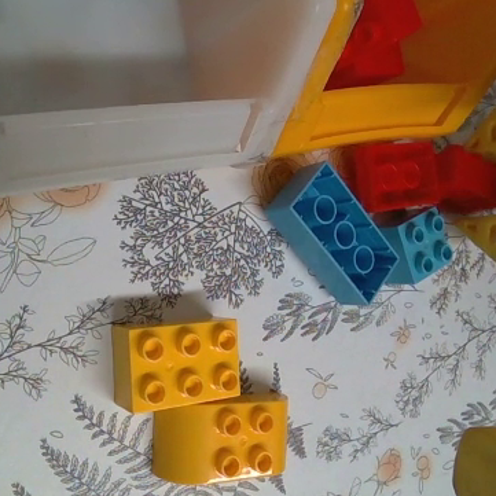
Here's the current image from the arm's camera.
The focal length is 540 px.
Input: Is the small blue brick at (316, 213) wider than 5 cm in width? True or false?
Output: false
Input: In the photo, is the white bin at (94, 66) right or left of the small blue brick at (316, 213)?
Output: left
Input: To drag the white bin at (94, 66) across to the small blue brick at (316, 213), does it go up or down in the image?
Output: down
